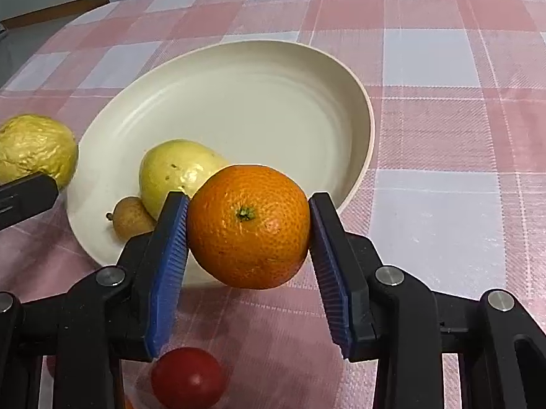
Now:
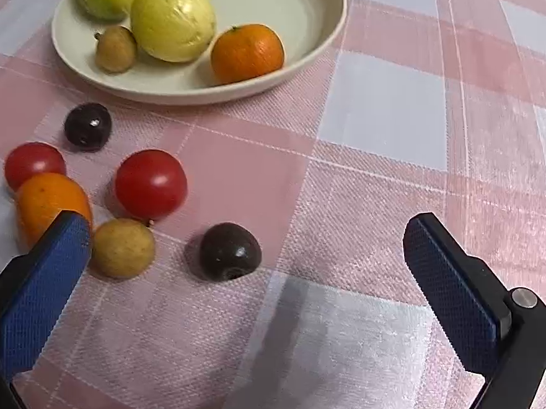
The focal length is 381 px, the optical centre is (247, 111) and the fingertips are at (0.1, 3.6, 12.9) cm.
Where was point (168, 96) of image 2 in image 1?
[193, 284]
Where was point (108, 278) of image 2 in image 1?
out of view
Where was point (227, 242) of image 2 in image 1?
out of view
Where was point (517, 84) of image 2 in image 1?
out of view
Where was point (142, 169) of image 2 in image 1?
[175, 371]
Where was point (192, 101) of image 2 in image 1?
[217, 286]
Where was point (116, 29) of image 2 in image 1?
[127, 203]
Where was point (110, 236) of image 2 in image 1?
out of view
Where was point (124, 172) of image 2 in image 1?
[158, 373]
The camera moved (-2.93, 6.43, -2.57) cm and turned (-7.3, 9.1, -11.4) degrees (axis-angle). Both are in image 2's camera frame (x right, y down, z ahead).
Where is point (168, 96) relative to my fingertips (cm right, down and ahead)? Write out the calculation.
Same point in image 1: (193, 284)
Lens distortion: too large to triangulate
Estimated depth ~ 19.2 cm
Right of the camera = (x - centre x) * depth / focal length = (168 - 247) * 19.2 / 381 = -4.0 cm
Down from the camera = (y - centre y) * depth / focal length = (96 - 111) * 19.2 / 381 = -0.8 cm
Offset = (right, down, depth) - fingertips = (-4.0, -0.8, 19.2) - (0.1, 3.6, 12.9) = (-4.1, -4.4, 6.3) cm
Between the fingers? no
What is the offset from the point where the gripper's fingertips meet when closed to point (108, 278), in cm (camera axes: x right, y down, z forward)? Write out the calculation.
Same point in image 1: out of view, so can't triangulate
Estimated depth ~ 15.8 cm
Right of the camera ~ -6.6 cm
Down from the camera ~ 7.8 cm
Offset = (right, down, depth) - fingertips = (-6.6, 7.8, 15.8) - (0.1, 3.6, 12.9) = (-6.7, 4.2, 2.9) cm
Between the fingers? no
